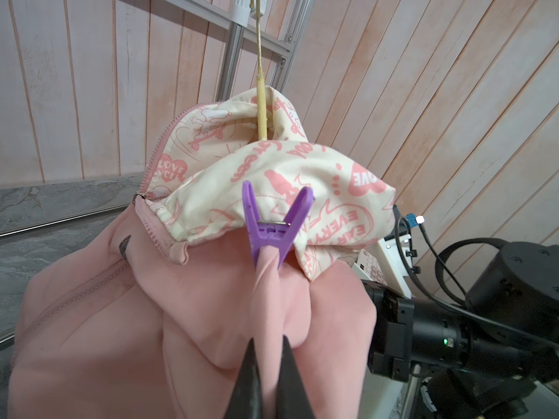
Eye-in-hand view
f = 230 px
Query: is pixel (491,109) closer than 20 cm to the camera
Result: nope
Query: Find the distance between pixel (86,176) and the camera.
Result: about 52.1 cm
Query: pixel (95,261) or pixel (419,153) nearer to camera
Result: pixel (95,261)
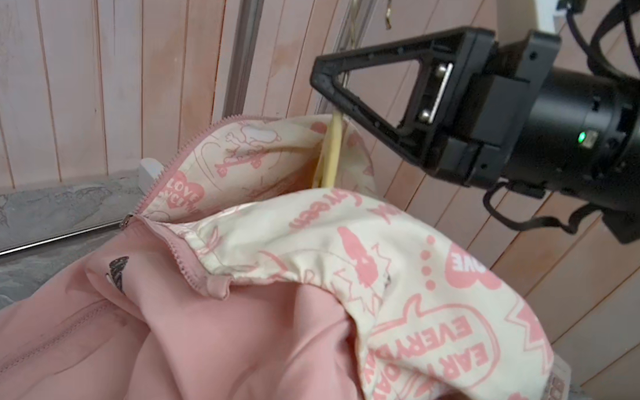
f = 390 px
Query: is pixel (556,42) closer than 10 cm to the camera
Result: nope
Query: Find the distance between the pink jacket at (213,377) and the camera.
Result: about 16.2 cm
Query: pixel (350,333) or pixel (273,132) nearer to camera
Result: pixel (350,333)
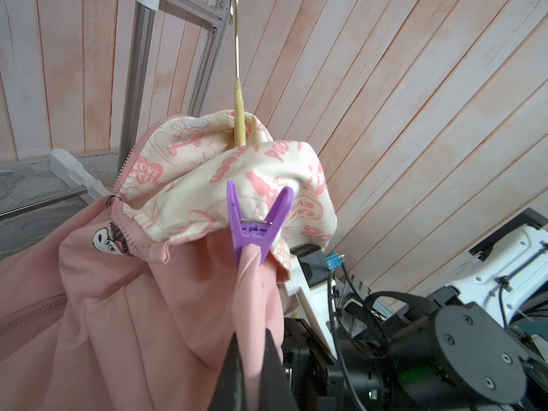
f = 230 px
Query: is pixel (131,188) closer than 10 cm to the camera
Result: nope
Query: Find the distance between pixel (77,173) and the camera.
Result: about 42.6 cm
Query: pixel (450,372) or pixel (425,82) nearer to camera
Result: pixel (450,372)
